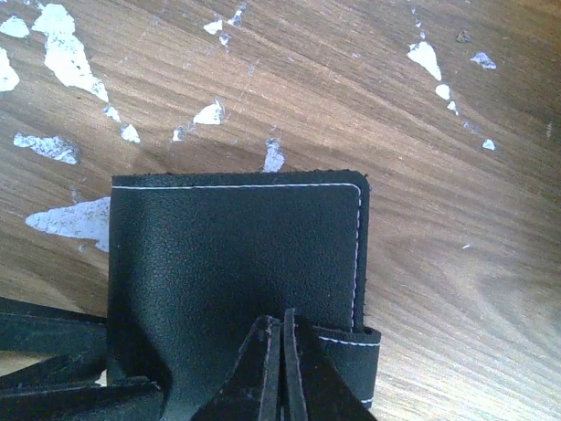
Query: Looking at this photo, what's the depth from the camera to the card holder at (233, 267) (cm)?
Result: 9.8 centimeters
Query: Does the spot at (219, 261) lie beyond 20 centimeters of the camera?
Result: nope
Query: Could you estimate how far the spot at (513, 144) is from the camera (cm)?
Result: 11.8 centimeters
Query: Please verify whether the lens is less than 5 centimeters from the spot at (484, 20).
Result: nope
